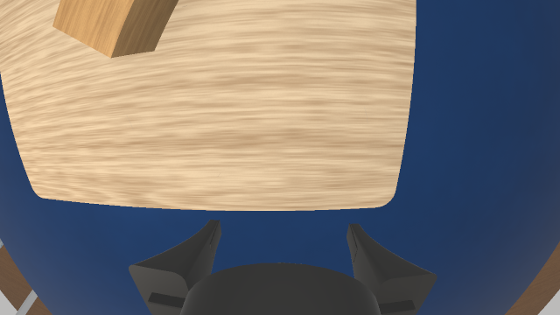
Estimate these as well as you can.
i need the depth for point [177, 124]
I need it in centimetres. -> I'd estimate 16.6 centimetres.
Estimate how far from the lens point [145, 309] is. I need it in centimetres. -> I'd estimate 26.8 centimetres.
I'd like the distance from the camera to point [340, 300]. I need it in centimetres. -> Its depth is about 6.1 centimetres.
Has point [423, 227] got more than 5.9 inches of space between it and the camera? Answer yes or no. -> Yes
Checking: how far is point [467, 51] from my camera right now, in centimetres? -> Around 14.0 centimetres.
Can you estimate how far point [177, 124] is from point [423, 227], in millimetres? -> Straight line: 215 millimetres.
